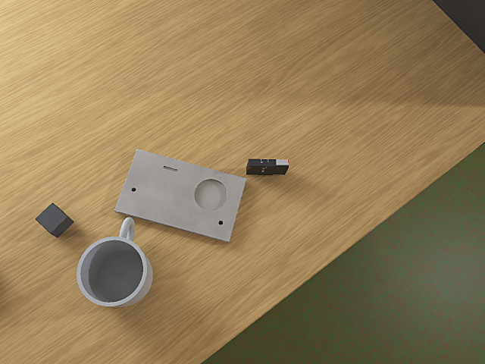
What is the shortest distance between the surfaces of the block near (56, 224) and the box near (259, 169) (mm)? 263 mm
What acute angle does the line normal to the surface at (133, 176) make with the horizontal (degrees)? 90 degrees
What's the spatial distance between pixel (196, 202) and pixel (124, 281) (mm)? 151 mm
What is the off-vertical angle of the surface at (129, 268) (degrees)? 90 degrees
